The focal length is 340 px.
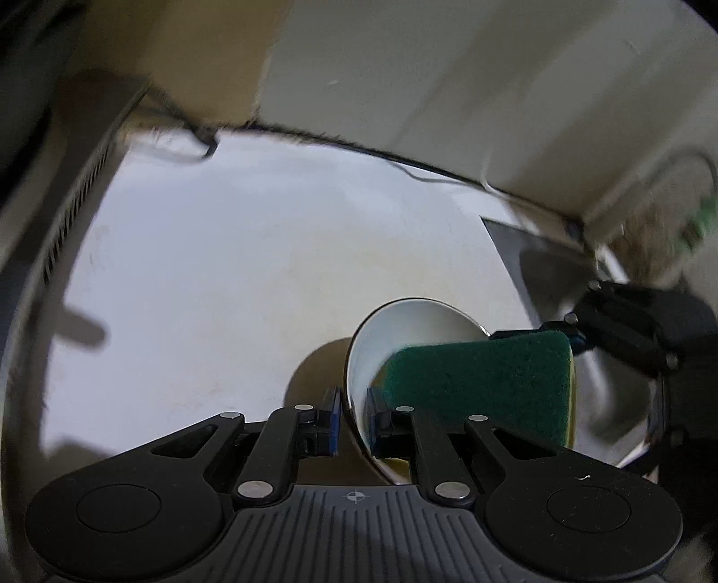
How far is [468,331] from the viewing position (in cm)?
19.7

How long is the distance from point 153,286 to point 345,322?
0.137 metres

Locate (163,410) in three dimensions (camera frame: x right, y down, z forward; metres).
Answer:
(-0.108, 0.055, 0.163)

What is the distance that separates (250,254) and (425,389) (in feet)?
0.513

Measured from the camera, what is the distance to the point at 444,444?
79mm

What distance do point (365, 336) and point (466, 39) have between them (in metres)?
0.320

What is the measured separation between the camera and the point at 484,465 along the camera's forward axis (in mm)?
75

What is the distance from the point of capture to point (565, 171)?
42.8cm

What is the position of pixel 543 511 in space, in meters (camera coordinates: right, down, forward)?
(0.037, 0.039, 0.049)

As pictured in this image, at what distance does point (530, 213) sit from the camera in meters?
0.483

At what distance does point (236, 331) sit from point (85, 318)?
0.344ft

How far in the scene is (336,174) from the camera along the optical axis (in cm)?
32.6

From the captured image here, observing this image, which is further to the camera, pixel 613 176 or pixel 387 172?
pixel 613 176

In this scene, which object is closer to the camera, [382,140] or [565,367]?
[565,367]

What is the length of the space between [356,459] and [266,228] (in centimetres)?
18.4

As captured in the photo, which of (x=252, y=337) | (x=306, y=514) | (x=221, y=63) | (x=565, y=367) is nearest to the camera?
(x=306, y=514)

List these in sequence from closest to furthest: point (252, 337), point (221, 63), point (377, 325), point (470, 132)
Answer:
point (377, 325) → point (252, 337) → point (221, 63) → point (470, 132)

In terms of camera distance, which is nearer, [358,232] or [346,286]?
[346,286]

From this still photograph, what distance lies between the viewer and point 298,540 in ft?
0.156

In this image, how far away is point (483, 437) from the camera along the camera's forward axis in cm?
8.2

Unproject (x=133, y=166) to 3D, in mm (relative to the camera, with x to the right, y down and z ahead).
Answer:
(-199, -134, 234)

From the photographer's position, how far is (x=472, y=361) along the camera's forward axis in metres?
0.163

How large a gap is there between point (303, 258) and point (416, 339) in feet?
0.368
